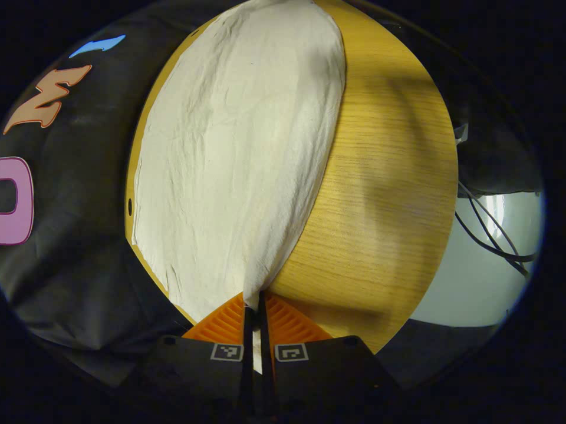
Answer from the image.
far object the spot at <158, 132> vs the spot at <234, 132>: The spot at <158, 132>
camera range to the spot at <252, 204>: 0.13 m
distance the spot at <292, 268> to the spot at <177, 137>: 0.22 m
the spot at <292, 268> camera distance: 0.12 m
measured distance the spot at <234, 132> to the spot at <275, 312>: 0.15 m
range the spot at <158, 132> to the spot at <252, 204>: 0.27 m
depth margin the spot at <177, 137> over the spot at <275, 312>: 0.09 m
camera range to the spot at <239, 224>: 0.14 m
